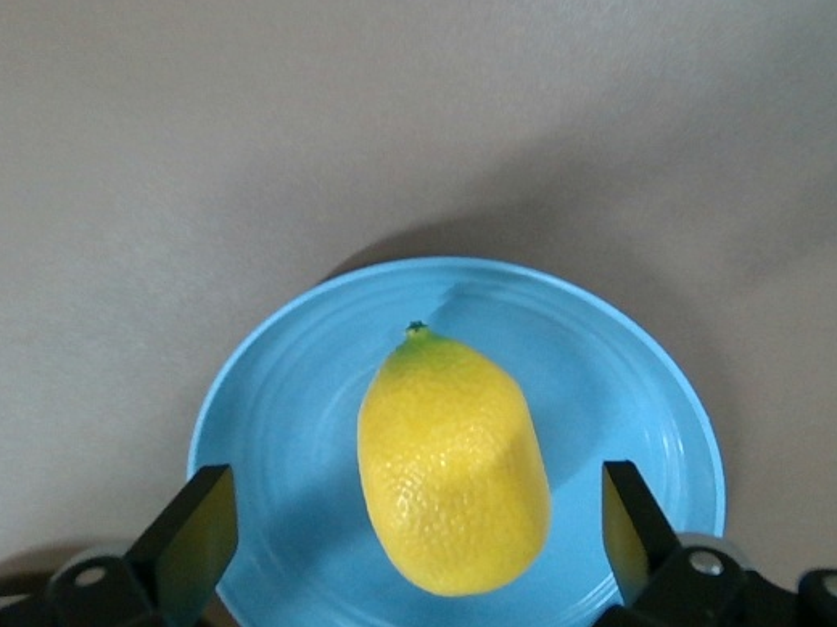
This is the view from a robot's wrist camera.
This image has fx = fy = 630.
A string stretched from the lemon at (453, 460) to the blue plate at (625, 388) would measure 3.2 inches.
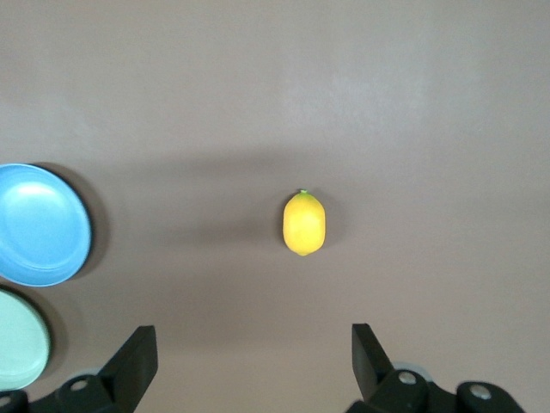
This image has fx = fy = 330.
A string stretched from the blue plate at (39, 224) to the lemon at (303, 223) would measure 16.7 inches.
